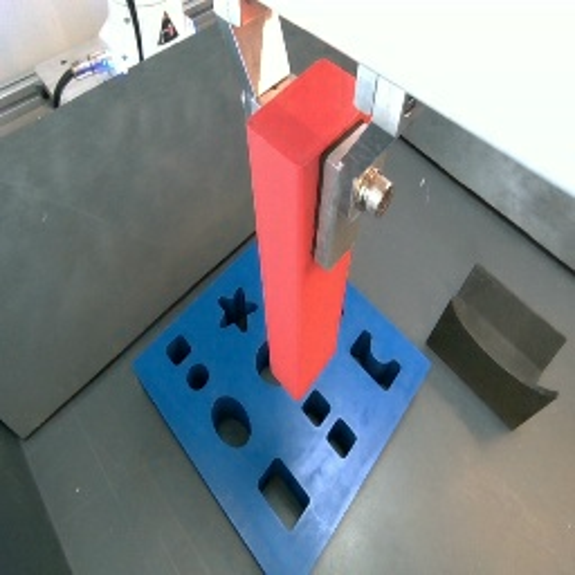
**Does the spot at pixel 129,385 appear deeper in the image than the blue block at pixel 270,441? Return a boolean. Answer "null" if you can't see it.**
True

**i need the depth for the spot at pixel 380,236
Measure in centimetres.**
About 52cm.

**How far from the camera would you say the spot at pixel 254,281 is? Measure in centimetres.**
About 41cm.

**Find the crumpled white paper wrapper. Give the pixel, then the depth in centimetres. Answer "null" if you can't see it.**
null

